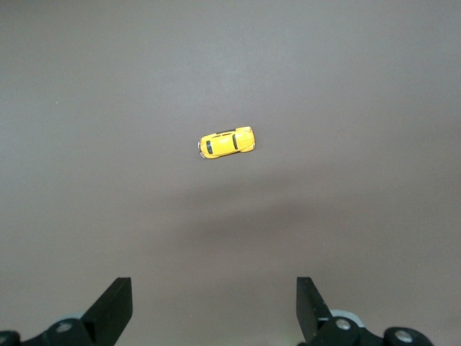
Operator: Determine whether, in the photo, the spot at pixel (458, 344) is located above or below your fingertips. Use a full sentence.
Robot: The spot at pixel (458, 344) appears below the fingertips in the photo.
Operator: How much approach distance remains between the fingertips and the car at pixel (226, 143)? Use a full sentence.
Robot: Projected onto the approach axis, the distance from the fingertips to the car at pixel (226, 143) comes to 376mm.
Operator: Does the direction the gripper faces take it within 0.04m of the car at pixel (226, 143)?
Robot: No
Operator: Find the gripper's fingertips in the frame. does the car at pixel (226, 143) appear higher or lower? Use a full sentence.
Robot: The car at pixel (226, 143) is higher in the frame.
